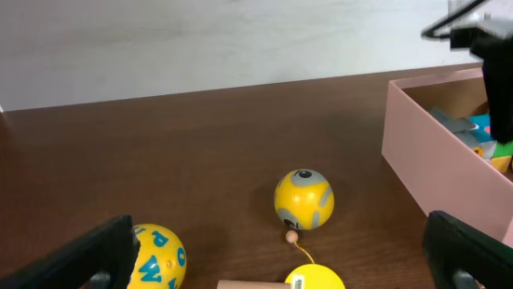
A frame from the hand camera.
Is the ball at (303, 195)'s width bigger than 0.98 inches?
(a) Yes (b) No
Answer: (a) Yes
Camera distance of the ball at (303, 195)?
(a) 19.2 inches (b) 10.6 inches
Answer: (b) 10.6 inches
